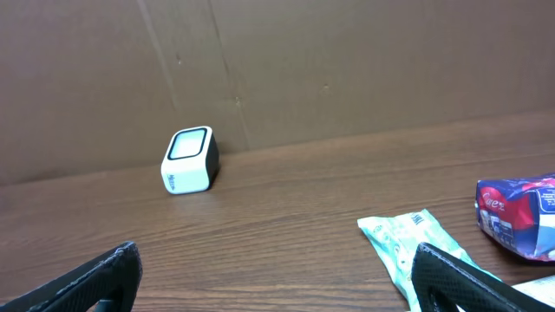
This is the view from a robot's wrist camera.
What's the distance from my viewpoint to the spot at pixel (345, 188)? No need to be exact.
Roughly 45 centimeters.
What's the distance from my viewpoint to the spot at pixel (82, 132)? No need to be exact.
Roughly 71 centimeters.
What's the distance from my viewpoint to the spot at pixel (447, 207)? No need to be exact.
Roughly 36 centimeters.
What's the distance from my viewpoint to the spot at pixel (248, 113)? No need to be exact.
Roughly 63 centimeters.
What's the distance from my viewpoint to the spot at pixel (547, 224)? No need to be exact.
Roughly 21 centimeters.
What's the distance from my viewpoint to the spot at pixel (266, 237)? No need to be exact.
Roughly 38 centimeters.
